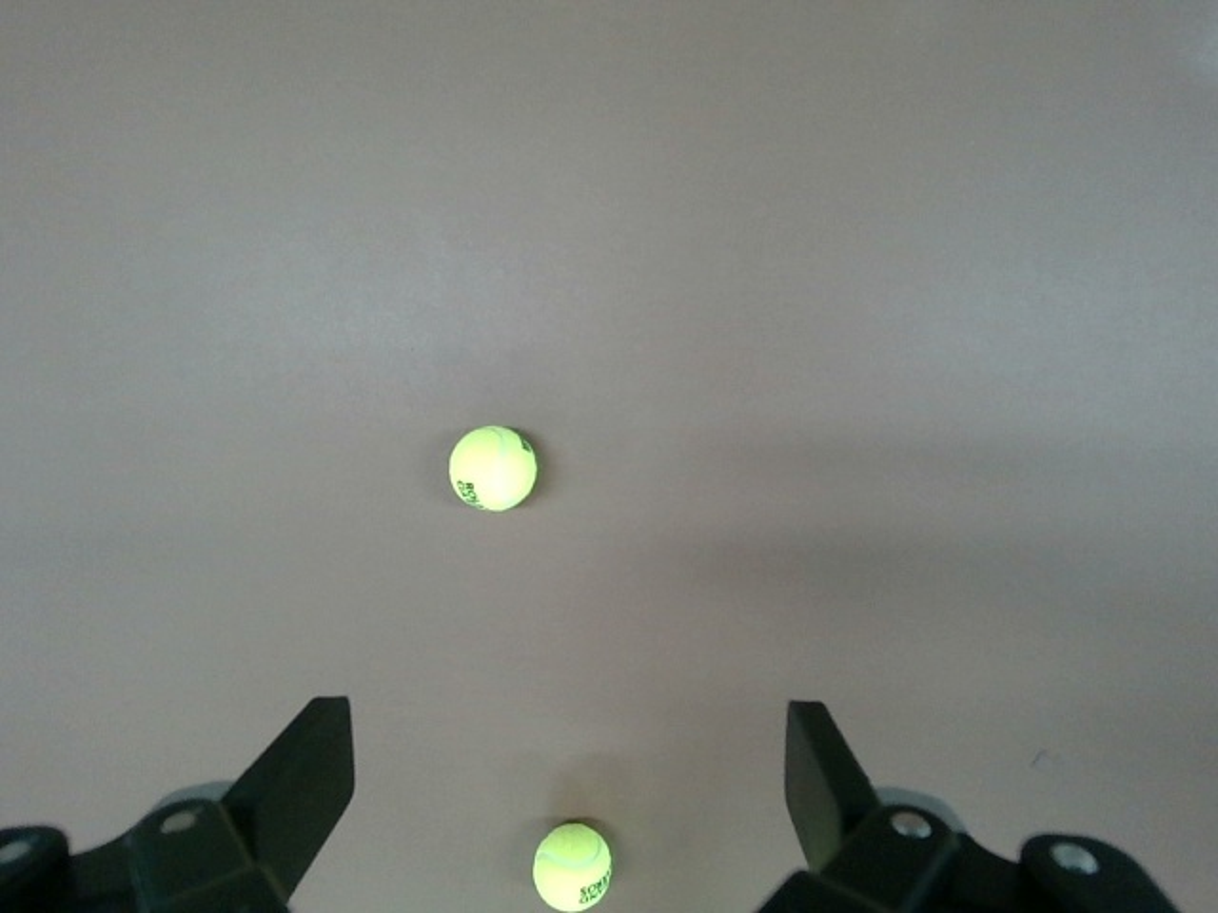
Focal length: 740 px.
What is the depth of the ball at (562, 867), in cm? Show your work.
True size ≈ 6.4 cm
Edges: (533, 867), (609, 867)
Size in pixels = 609 − 533 = 76 px
Distance from the camera = focal length × true size / size in pixels = 740 × 6.4 / 76 = 62.3 cm
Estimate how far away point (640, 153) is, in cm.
59.3
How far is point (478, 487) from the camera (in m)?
0.575
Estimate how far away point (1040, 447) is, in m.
0.620
